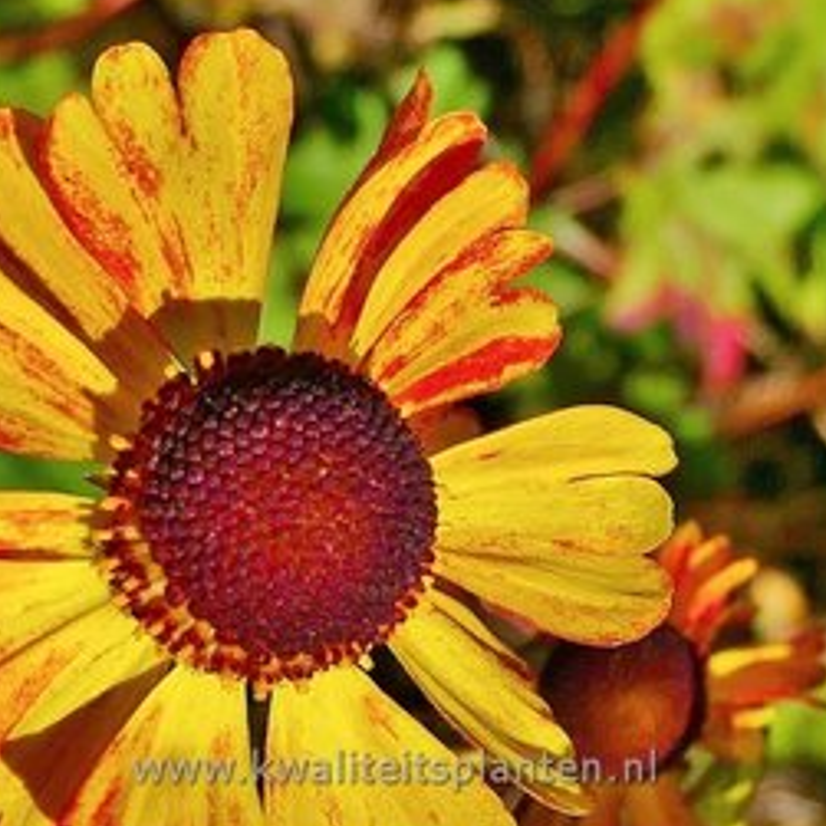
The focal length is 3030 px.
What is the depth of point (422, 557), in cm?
17.5
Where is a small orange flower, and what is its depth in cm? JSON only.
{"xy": [215, 531], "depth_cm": 17.1}
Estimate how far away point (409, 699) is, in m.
0.180
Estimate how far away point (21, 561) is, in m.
0.172
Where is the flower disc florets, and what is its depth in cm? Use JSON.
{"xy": [271, 515], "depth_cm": 17.1}
